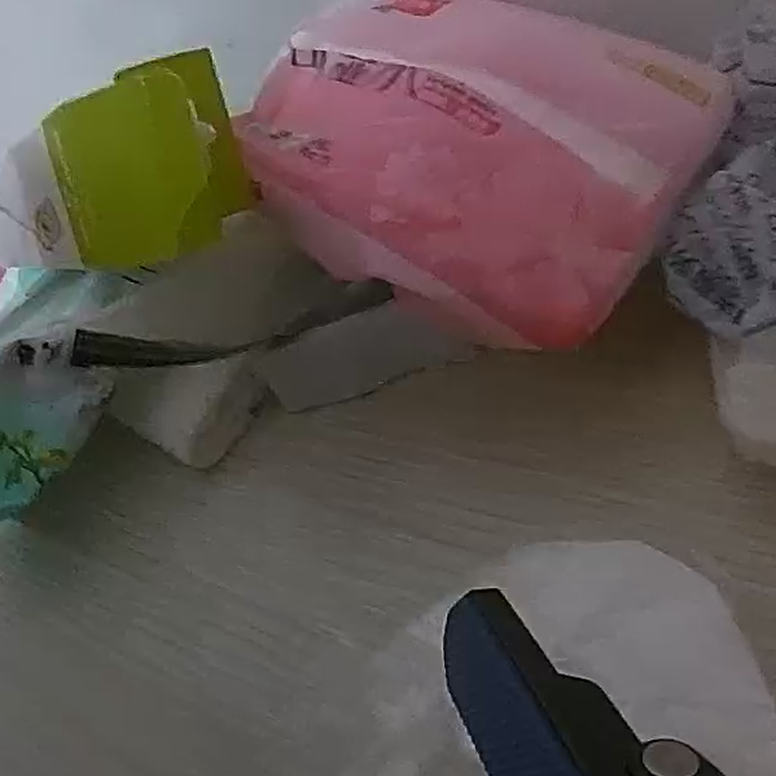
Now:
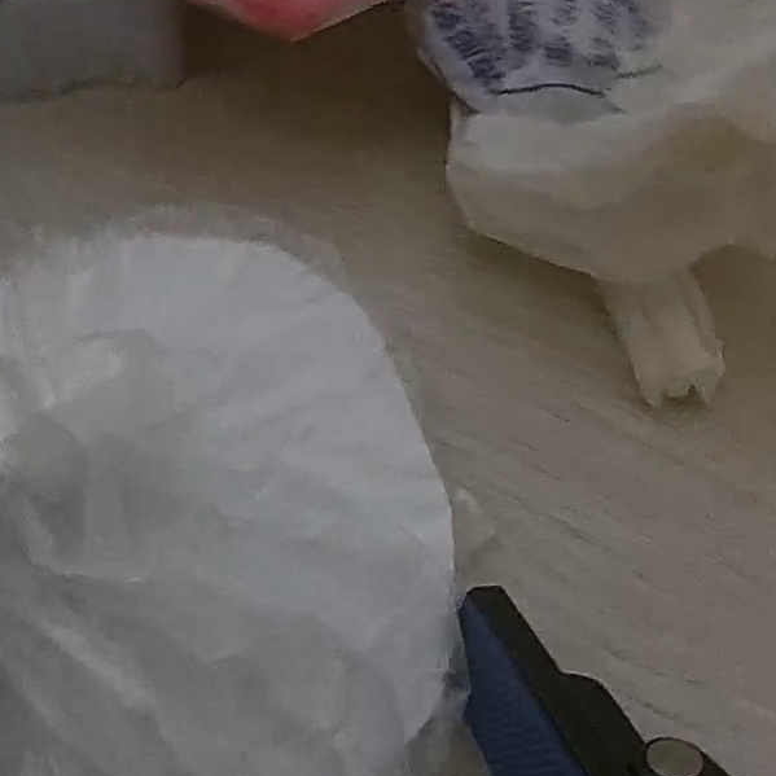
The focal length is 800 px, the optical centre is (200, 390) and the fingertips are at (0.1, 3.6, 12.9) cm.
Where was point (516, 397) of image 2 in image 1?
out of view
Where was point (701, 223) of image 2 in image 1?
out of view
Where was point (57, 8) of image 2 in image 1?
[368, 332]
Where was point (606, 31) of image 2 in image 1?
out of view
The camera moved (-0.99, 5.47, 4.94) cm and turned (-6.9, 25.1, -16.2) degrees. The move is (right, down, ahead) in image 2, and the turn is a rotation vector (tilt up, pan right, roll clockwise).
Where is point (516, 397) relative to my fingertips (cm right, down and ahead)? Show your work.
Same point in image 1: out of view, so can't triangulate
Estimated depth ≈ 14.9 cm
Right of the camera ≈ 6.2 cm
Down from the camera ≈ 0.1 cm
From the fingertips = (right, down, depth) - fingertips = (6.2, 0.1, 14.9) - (0.1, 3.6, 12.9) = (6.1, -3.5, 2.0) cm
Between the fingers? no
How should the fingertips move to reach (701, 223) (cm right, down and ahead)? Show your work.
Same point in image 1: out of view, so can't triangulate
Estimated depth ≈ 12.3 cm
Right of the camera ≈ 9.1 cm
Down from the camera ≈ -3.0 cm
From the fingertips = (right, down, depth) - fingertips = (9.1, -3.0, 12.3) - (0.1, 3.6, 12.9) = (9.0, -6.6, -0.6) cm
Between the fingers? no
